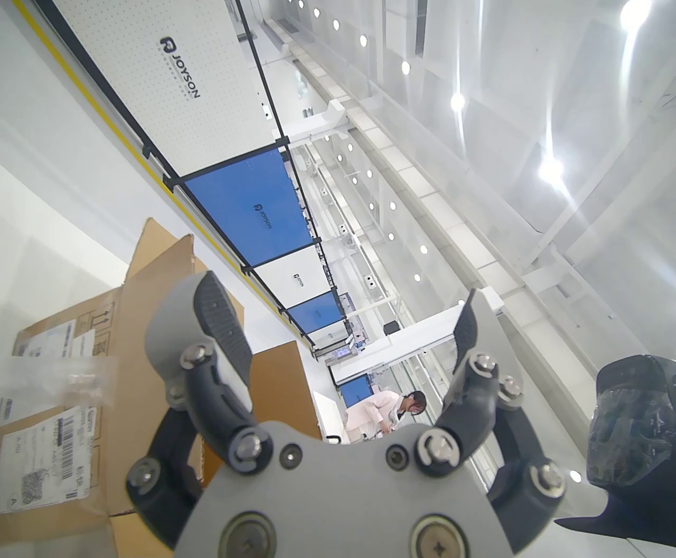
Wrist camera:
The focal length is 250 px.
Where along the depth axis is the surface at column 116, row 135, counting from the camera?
168.3 centimetres.
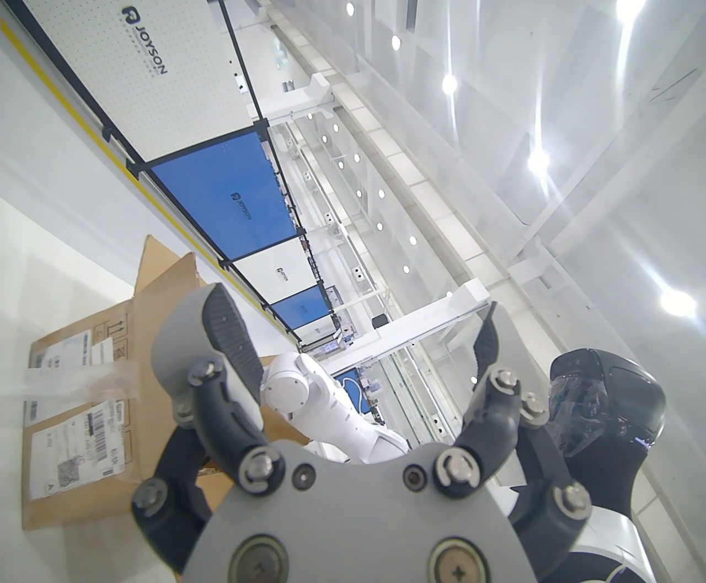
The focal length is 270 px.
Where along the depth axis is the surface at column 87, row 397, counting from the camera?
24.5 centimetres.
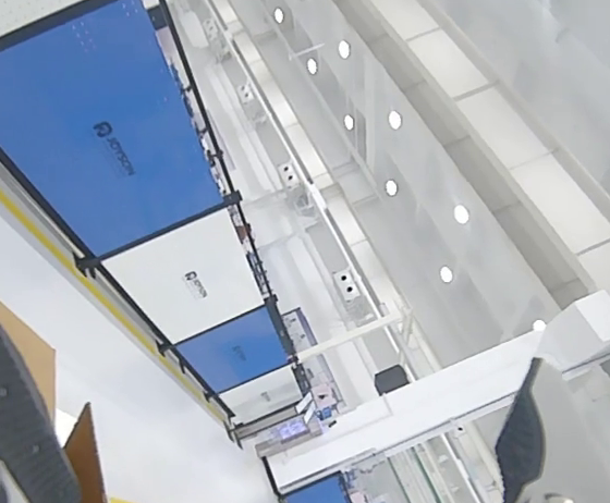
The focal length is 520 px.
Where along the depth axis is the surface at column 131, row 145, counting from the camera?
281.4 centimetres.
